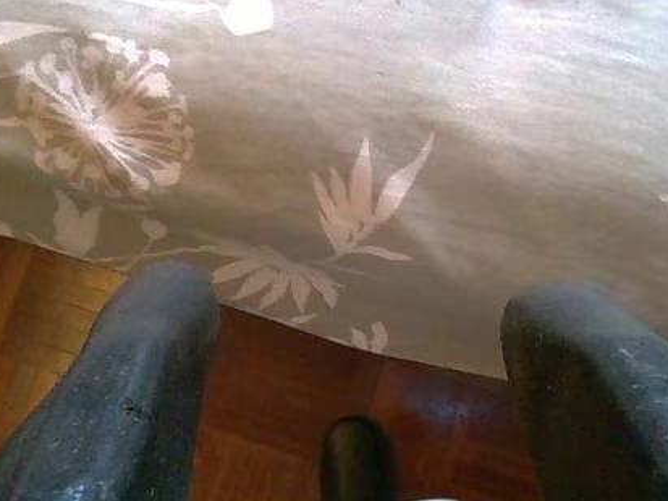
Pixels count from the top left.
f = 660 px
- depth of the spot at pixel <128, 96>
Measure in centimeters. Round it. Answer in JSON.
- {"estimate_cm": 21}
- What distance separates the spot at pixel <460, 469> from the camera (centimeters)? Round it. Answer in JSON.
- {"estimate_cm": 69}
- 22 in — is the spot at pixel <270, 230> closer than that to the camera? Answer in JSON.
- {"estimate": true}
